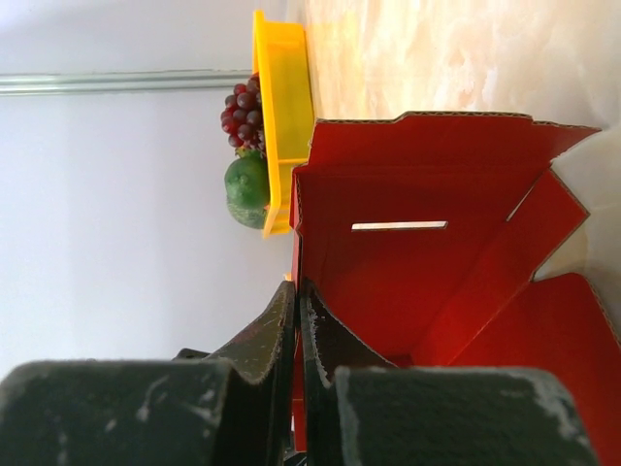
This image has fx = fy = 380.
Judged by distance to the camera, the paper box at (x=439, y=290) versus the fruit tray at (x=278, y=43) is closer.
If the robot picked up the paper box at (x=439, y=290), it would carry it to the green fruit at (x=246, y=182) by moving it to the left in the frame.
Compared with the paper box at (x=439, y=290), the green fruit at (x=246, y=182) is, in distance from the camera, farther.
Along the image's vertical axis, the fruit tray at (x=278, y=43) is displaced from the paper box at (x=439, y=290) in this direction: up.
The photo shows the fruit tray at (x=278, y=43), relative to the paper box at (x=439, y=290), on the left.
